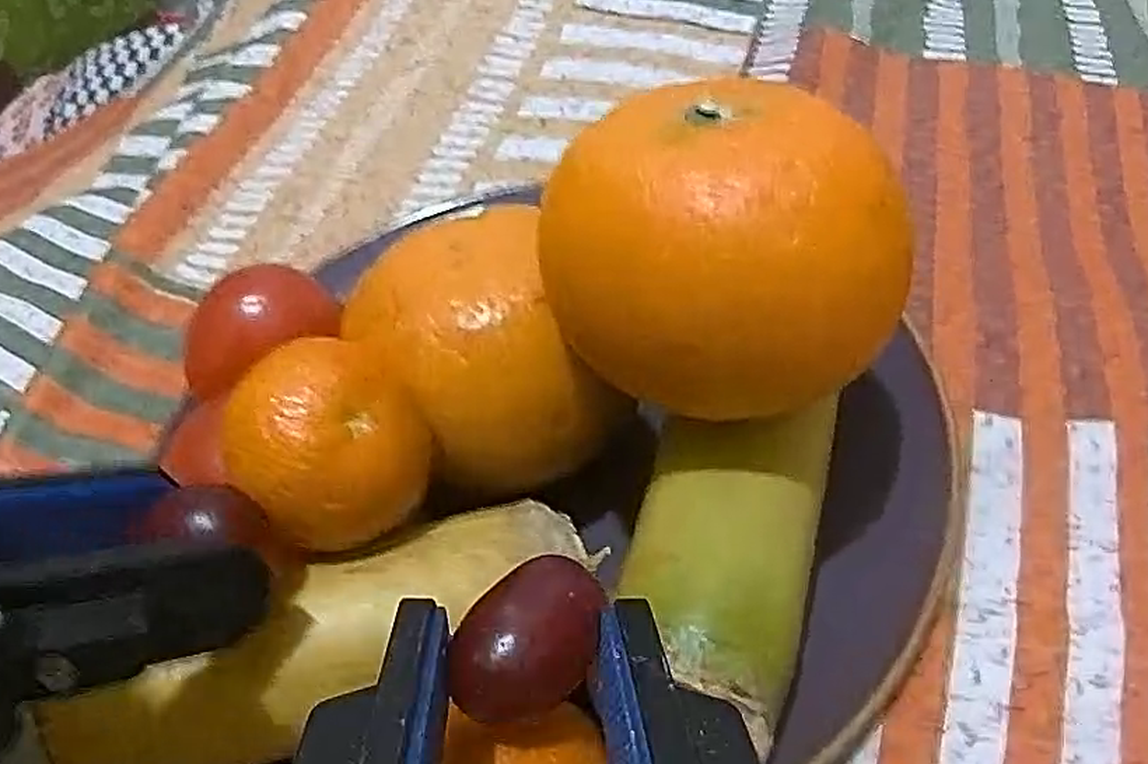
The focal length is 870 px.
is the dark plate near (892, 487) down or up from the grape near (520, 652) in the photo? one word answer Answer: up
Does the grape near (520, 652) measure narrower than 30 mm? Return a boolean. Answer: true
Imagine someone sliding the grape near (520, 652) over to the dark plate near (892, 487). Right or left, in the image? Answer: right
